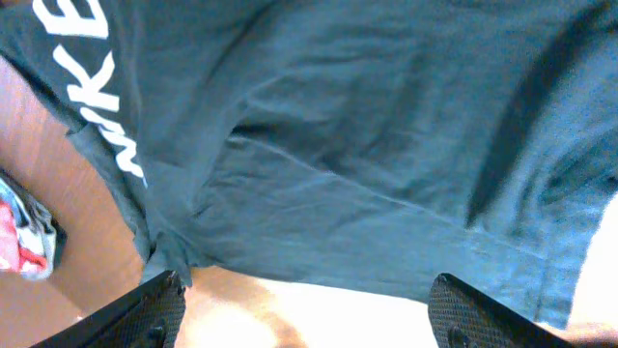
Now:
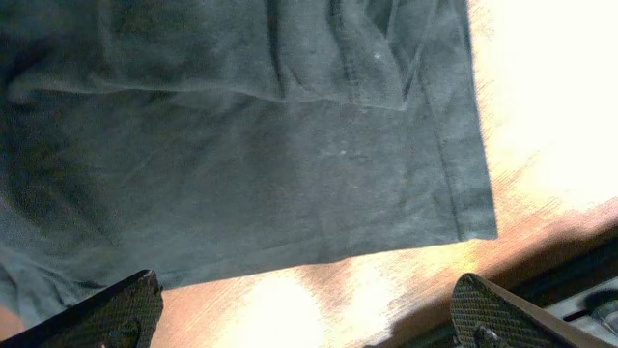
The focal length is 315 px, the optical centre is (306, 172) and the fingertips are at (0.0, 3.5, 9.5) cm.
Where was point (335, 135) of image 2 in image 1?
[473, 238]
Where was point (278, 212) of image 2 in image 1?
[402, 264]
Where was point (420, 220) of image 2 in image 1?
[510, 301]
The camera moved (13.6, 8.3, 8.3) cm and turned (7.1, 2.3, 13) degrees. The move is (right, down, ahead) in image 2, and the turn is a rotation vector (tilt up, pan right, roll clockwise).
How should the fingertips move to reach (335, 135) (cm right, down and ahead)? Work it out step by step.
Match in image 1: (473, 238)
Lens distortion: small
Corrected for the turn = (473, 238) rotated by (-7.1, -2.3, -13) degrees = (476, 239)
Shift in x = 476 - 335 = 141 px
Pixels from centre = 476 - 306 = 170 px
Depth = (focal length × move right - pixels from centre × move ahead) / shift = (315 × 13.6 - 170 × 8.3) / 141 = (4284 - 1411) / 141 = 2873 / 141 = 20.4 cm
Right of the camera = (x - centre x) × depth / focal length = (335 - 306) × 20.4 / 315 = 1.9 cm
Down from the camera = (y - centre y) × depth / focal length = (135 - 172) × 20.4 / 315 = -2.4 cm
From the fingertips = (right, down, depth) - fingertips = (1.9, -2.4, 20.4) - (0.0, 3.5, 9.5) = (1.9, -5.9, 10.9) cm
Would closing now pinch that exact spot? no
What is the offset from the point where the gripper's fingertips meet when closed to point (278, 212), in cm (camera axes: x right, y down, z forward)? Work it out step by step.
Match in image 1: (402, 264)
Lens distortion: small
Corrected for the turn = (402, 264) rotated by (-7.1, -2.3, -13) degrees = (415, 283)
Shift in x = 415 - 278 = 137 px
Pixels from centre = 415 - 306 = 109 px
Depth = (focal length × move right - pixels from centre × move ahead) / shift = (315 × 13.6 - 109 × 8.3) / 137 = (4284 - 904.7) / 137 = 3379.3 / 137 = 24.7 cm
Right of the camera = (x - centre x) × depth / focal length = (278 - 306) × 24.7 / 315 = -2.2 cm
Down from the camera = (y - centre y) × depth / focal length = (212 - 172) × 24.7 / 315 = 3.1 cm
From the fingertips = (right, down, depth) - fingertips = (-2.2, 3.1, 24.7) - (0.0, 3.5, 9.5) = (-2.2, -0.4, 15.2) cm
Would closing now pinch that exact spot? no
